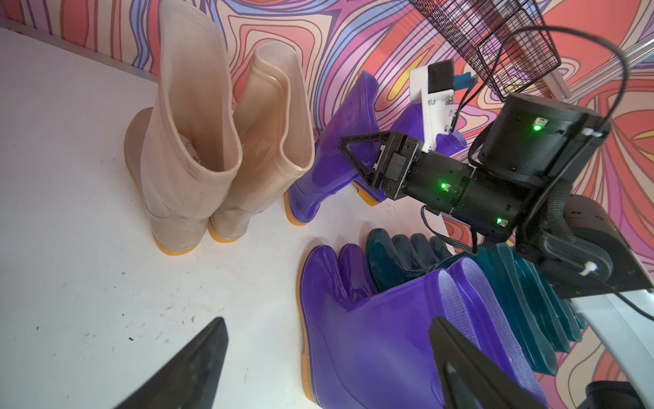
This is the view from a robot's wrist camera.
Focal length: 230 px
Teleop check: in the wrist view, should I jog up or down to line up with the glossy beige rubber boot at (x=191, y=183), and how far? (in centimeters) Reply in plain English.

The vertical component of the glossy beige rubber boot at (x=191, y=183)'s offset from the gripper axis, in the wrist image, is 2.3cm up.

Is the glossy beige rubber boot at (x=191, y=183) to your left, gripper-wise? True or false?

true

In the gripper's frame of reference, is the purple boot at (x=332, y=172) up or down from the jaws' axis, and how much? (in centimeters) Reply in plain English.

The gripper's vertical error to the purple boot at (x=332, y=172), expressed in its own frame, is 3.7cm down.

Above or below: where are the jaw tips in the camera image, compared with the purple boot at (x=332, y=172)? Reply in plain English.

In the camera image, the jaw tips are below the purple boot at (x=332, y=172).

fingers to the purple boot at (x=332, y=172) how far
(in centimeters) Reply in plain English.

Measured at the fingertips, my distance to the purple boot at (x=332, y=172) is 28.0cm.

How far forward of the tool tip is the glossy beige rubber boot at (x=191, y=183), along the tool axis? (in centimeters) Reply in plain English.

The approach depth from the fingertips to the glossy beige rubber boot at (x=191, y=183) is about 9.2cm.

